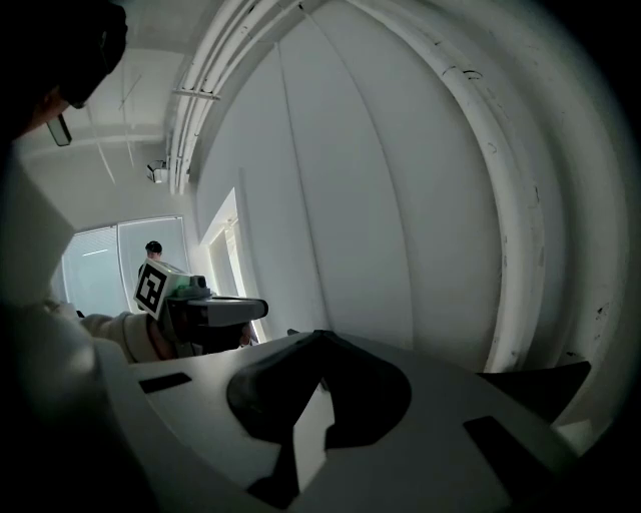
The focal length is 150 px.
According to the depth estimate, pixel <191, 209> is 2287 mm from the camera.
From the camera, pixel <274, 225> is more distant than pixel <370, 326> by 223 mm.
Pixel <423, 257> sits 315 mm from the camera.
